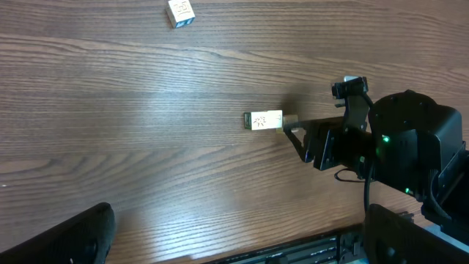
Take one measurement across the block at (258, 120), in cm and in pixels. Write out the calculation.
Physical size ~ 6.4 cm
Opposite edges: (245, 121), (281, 119)
Size in pixels = sqrt((281 - 245)**2 + (121 - 119)**2) = 36 px
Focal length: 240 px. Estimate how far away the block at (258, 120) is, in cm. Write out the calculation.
Depth = focal length * physical size / size in pixels = 240 * 6.4 / 36 = 42.7 cm
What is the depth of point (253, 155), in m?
0.435
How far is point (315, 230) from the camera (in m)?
0.504
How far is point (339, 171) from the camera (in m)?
0.505
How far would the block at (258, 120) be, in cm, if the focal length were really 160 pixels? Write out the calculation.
Depth = focal length * physical size / size in pixels = 160 * 6.4 / 36 = 28.4 cm
